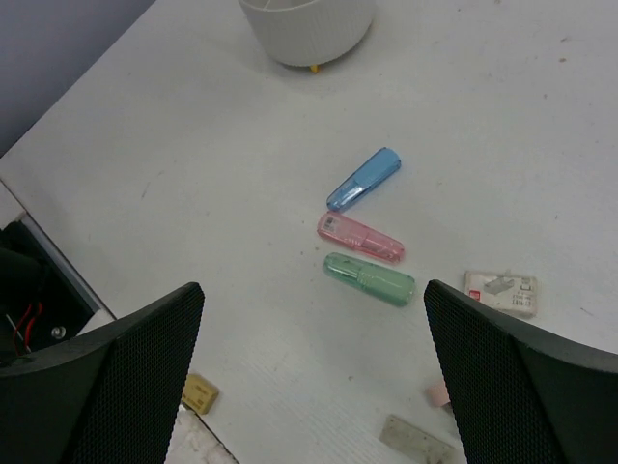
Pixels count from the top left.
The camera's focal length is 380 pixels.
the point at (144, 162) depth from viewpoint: 18.6 in
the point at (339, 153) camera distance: 16.0 in
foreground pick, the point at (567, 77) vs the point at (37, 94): The point at (567, 77)
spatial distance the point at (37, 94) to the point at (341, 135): 20.0 in
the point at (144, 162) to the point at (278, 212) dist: 8.0 in
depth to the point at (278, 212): 15.7 in
